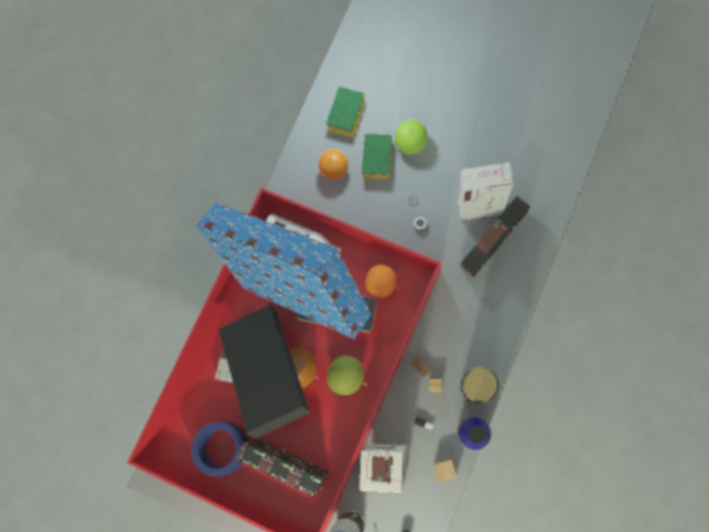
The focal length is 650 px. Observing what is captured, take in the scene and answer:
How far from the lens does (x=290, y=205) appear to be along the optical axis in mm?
1367

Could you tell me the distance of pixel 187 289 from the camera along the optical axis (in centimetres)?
207.3

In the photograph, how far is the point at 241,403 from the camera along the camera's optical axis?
120.9 cm

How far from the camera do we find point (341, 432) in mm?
1300

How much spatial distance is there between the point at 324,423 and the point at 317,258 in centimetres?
42.3

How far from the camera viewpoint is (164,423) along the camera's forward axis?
134.7 centimetres

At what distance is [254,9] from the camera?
2.251 metres

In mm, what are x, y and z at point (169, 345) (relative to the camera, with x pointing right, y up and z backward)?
(-571, -248, -2042)

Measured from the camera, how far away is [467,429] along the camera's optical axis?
113.3 centimetres

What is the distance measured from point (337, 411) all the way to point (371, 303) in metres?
0.228

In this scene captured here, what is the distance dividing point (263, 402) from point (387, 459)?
257mm

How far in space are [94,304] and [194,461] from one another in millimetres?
1001

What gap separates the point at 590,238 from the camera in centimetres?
195.4

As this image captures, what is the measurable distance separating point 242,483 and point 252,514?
68mm

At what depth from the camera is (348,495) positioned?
127.5 cm

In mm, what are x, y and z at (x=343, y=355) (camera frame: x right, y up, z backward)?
(-23, -184, -1331)

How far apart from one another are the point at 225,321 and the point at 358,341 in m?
0.283

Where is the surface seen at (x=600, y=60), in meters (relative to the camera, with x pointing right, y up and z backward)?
(0.530, 0.443, -1.401)
